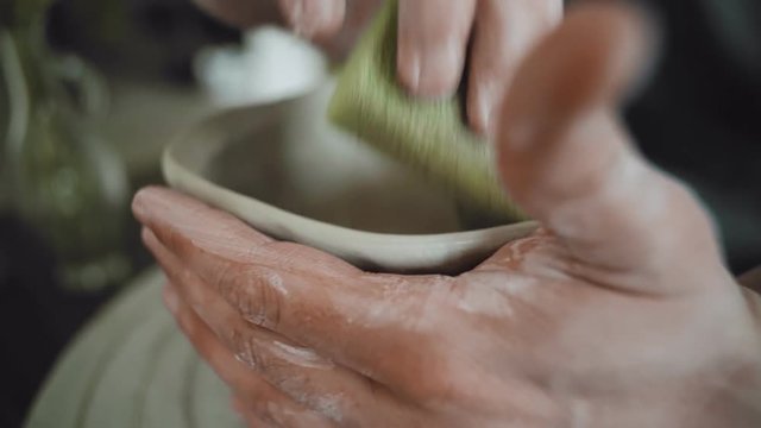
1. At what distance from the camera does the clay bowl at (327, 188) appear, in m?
0.406 meters
